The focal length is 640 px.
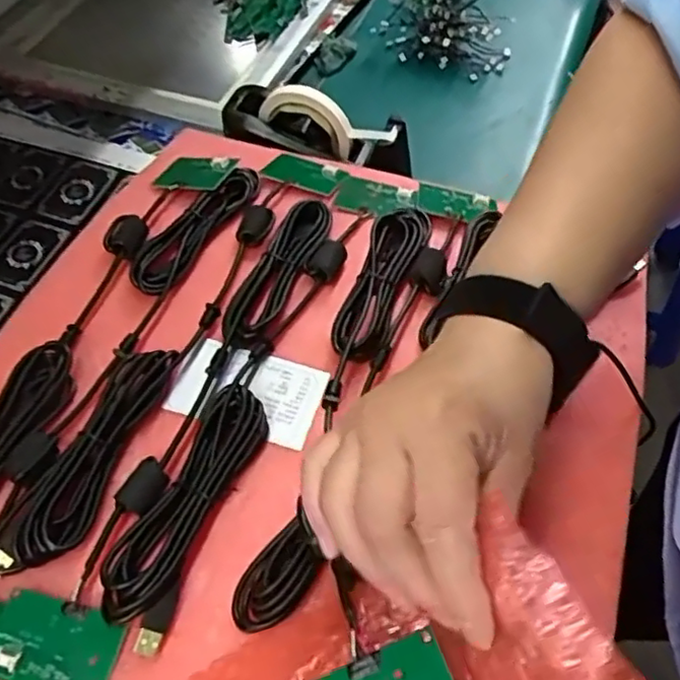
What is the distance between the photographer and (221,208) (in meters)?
0.52

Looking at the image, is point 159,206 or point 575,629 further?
point 159,206

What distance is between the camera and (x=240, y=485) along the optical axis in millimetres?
397

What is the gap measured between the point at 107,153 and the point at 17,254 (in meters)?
0.15

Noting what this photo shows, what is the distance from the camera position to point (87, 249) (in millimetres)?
503

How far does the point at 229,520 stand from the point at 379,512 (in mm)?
182

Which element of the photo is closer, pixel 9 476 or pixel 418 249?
pixel 9 476

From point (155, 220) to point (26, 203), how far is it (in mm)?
256

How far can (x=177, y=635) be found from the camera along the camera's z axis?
0.35 meters

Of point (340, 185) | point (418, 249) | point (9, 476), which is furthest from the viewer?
point (340, 185)

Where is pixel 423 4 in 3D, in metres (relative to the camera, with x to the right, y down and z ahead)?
(0.106, -0.425, 0.815)

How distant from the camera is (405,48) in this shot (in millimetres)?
842

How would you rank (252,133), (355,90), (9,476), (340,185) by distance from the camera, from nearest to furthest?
(9,476), (340,185), (252,133), (355,90)

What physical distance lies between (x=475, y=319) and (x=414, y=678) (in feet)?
0.50

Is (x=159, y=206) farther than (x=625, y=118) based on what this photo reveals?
Yes

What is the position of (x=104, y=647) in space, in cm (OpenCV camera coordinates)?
(-12.8, 16.7, 35.0)

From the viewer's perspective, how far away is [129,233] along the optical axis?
0.49 metres

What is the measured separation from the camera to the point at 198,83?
87.0 cm

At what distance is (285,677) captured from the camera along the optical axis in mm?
277

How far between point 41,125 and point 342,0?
42.8 centimetres

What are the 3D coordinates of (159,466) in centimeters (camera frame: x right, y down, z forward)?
(-11.0, 7.7, 39.3)

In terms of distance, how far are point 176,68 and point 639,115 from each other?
0.71 meters

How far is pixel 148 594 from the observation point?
0.35 meters
